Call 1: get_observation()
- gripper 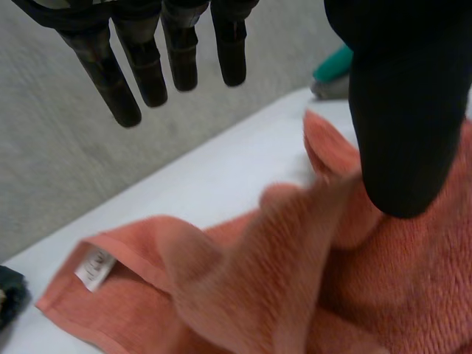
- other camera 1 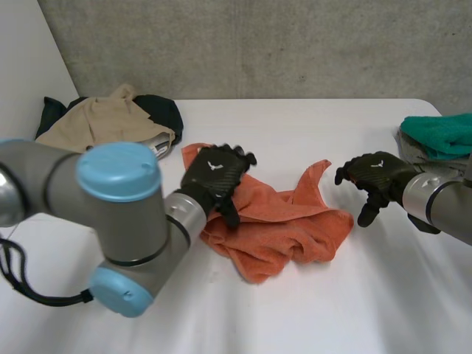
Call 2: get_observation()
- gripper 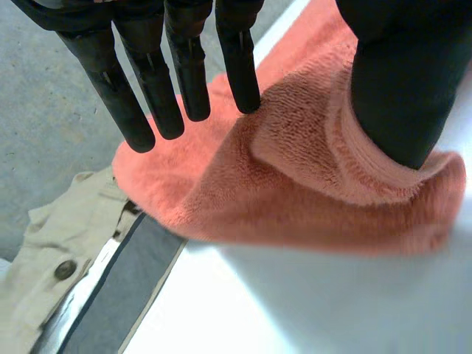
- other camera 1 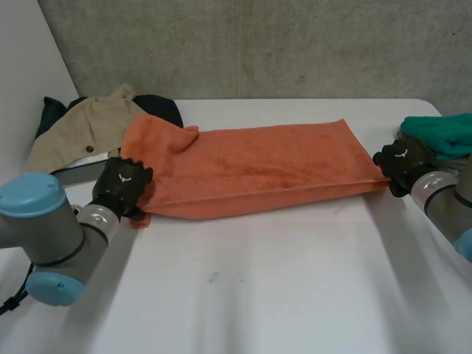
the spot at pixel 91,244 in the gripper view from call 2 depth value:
0.256 m
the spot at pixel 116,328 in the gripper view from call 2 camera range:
0.209 m
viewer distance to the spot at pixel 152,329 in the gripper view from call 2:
0.192 m
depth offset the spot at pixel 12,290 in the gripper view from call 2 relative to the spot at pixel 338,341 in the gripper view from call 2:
0.165 m
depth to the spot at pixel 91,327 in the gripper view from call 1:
0.253 m
